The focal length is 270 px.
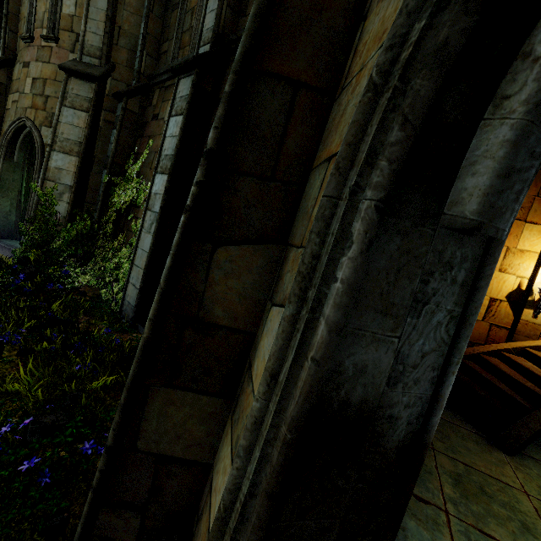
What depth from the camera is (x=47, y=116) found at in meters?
7.65

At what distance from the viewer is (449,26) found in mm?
690

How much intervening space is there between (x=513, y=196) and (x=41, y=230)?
8.65 metres

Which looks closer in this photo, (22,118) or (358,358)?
(358,358)

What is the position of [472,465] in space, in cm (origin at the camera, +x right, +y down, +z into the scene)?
(292, 282, 392)

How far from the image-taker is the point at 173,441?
1.97m

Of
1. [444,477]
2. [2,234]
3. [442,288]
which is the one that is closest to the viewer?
[442,288]

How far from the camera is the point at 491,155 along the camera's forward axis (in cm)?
78

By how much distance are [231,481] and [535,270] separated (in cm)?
842

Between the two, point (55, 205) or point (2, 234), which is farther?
point (2, 234)

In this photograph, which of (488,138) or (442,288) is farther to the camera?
(442,288)

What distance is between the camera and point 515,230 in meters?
6.49

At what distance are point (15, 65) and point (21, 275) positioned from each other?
781 centimetres

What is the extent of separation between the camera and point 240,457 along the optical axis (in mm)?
1091

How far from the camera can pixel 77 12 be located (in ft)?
24.1

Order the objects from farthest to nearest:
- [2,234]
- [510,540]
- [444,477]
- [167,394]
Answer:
[2,234] > [444,477] > [510,540] > [167,394]

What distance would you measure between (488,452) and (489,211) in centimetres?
545

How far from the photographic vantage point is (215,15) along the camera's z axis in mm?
5074

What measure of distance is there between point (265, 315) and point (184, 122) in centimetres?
468

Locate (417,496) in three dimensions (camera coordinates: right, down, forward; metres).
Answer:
(1.71, 2.64, 3.15)

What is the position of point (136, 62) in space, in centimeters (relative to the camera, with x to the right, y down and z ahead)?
(-374, -580, 756)

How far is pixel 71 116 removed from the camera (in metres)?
7.05

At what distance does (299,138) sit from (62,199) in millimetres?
7897
